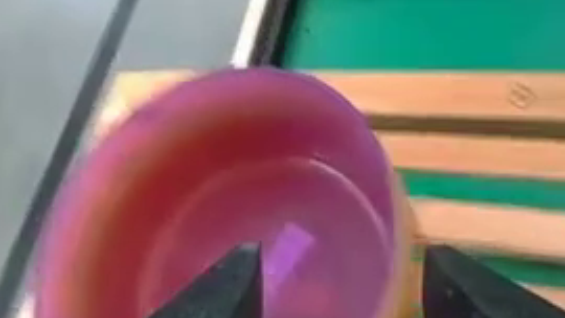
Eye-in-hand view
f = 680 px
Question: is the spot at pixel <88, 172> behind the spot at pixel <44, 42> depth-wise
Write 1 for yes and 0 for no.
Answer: 0

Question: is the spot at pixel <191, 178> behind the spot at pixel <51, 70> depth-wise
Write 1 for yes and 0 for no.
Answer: 0

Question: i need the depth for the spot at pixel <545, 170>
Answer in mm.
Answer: ~236 millimetres

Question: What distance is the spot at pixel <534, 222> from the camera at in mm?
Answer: ~229 millimetres

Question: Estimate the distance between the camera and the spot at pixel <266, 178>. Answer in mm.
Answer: ~236 millimetres

